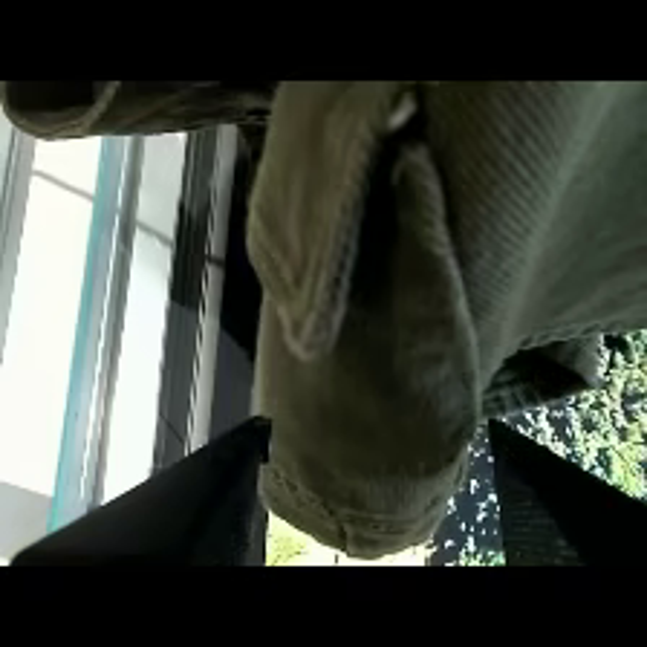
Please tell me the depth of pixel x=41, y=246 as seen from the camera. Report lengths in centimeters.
Approximately 38.1 centimeters

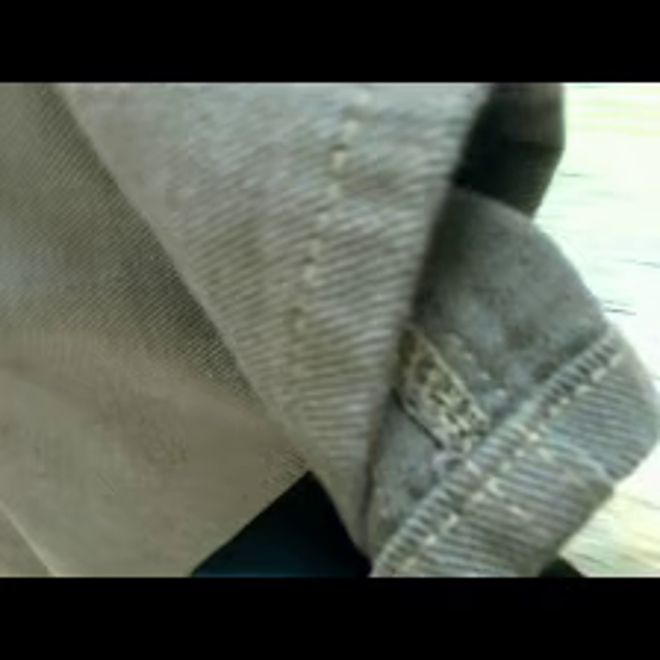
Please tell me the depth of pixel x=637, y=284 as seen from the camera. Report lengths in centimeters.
Approximately 26.5 centimeters

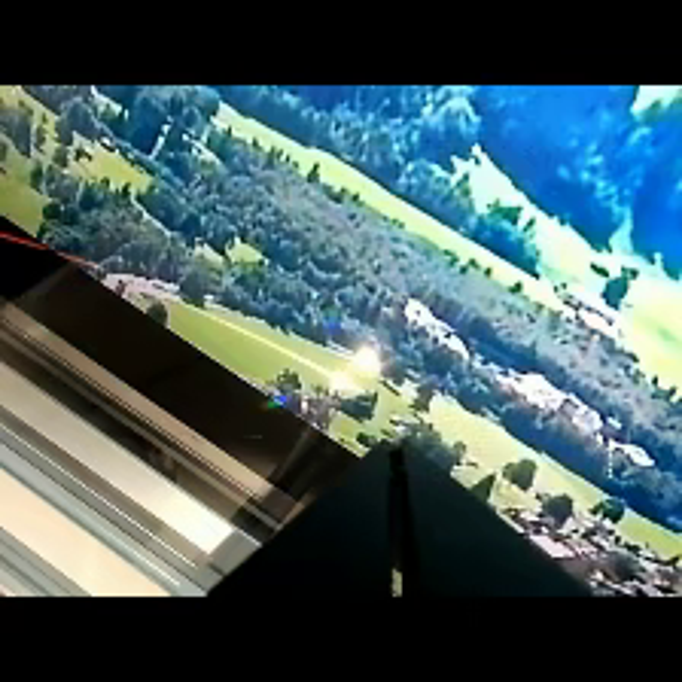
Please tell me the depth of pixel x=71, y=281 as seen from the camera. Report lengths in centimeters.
Approximately 27.3 centimeters

